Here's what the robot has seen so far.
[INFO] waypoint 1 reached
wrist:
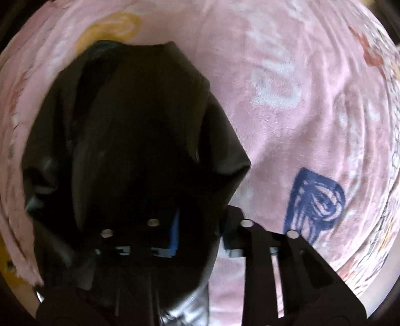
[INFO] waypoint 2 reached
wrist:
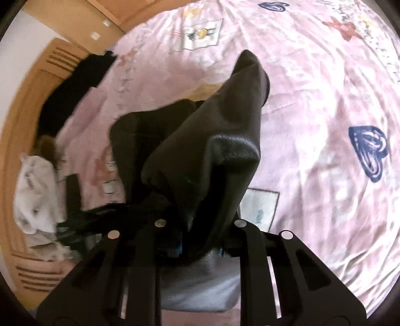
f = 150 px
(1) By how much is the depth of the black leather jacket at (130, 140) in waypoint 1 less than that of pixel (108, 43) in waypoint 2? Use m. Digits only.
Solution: 0.758
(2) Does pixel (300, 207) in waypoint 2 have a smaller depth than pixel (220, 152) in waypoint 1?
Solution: No
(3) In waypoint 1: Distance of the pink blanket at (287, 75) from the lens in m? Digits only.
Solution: 0.142
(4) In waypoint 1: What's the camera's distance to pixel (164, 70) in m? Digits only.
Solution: 0.135
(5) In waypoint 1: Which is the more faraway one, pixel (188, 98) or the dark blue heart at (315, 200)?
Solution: dark blue heart at (315, 200)
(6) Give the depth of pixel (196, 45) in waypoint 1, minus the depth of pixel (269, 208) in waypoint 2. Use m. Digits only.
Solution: -0.081
